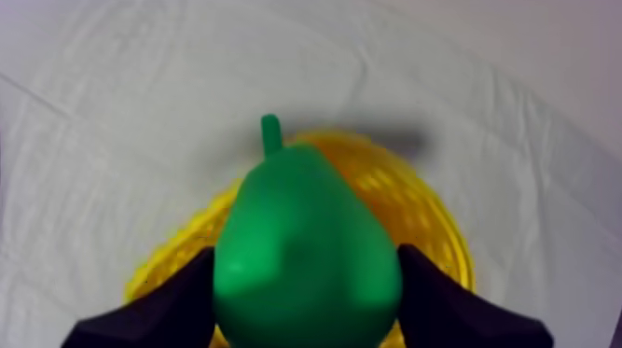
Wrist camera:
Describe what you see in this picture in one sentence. A shiny green pear-shaped object is held between dark gripper fingers above a yellow basket on a creased white surface.
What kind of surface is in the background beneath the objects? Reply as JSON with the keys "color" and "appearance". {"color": "white", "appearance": "smooth sheet or cloth with creases"}
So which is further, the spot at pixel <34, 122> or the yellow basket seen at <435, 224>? spot at pixel <34, 122>
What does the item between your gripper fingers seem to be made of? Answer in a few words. Smooth, shiny plastic, by the look of it
